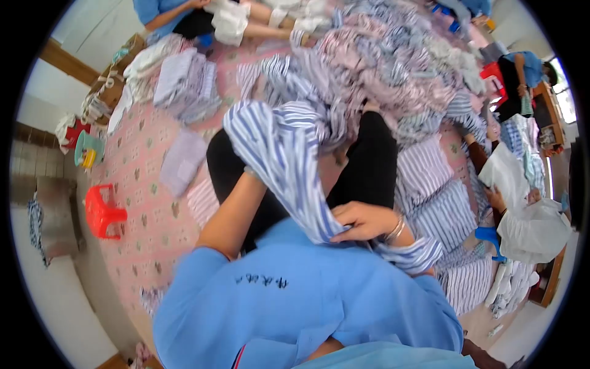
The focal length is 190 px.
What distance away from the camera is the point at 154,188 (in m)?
0.83

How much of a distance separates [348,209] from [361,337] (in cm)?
20.8

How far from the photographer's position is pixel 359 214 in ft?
0.98

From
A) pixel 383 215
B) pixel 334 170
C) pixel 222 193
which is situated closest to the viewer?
pixel 383 215

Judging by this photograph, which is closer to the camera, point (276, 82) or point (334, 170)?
point (276, 82)

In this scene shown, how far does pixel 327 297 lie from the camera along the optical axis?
0.19m

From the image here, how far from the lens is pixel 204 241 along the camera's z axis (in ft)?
1.09

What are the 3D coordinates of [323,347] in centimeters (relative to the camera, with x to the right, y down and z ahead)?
(2.9, 17.8, 14.7)

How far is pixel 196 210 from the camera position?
31.57 inches

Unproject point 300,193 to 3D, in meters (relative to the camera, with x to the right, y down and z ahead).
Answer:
(0.005, 0.014, 0.310)

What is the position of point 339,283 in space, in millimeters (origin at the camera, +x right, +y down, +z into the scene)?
(54, 126, 213)

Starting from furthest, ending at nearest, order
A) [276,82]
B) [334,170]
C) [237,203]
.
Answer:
1. [334,170]
2. [276,82]
3. [237,203]

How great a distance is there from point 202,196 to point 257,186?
56.2cm

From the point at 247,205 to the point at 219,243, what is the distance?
0.10 meters

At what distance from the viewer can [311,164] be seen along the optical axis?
32.3 centimetres

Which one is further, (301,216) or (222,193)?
(222,193)

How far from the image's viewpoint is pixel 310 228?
0.30 meters

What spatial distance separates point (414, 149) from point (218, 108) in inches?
38.23

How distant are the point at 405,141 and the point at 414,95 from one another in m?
0.25

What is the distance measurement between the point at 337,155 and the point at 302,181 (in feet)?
1.82

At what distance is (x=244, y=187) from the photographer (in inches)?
14.12

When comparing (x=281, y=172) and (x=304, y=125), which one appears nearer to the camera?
(x=281, y=172)

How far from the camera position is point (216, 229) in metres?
0.34
